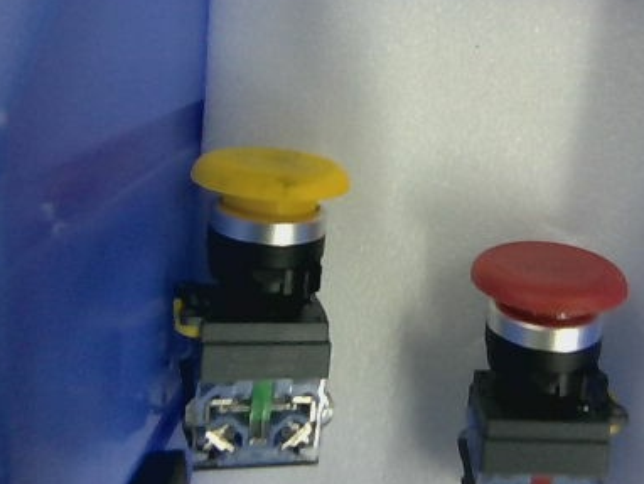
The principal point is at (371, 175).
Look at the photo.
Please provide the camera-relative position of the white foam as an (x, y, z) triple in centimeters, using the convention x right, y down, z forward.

(7.3, -2.0, 21.8)

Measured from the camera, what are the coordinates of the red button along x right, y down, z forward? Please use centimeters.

(4.3, 2.7, 19.7)

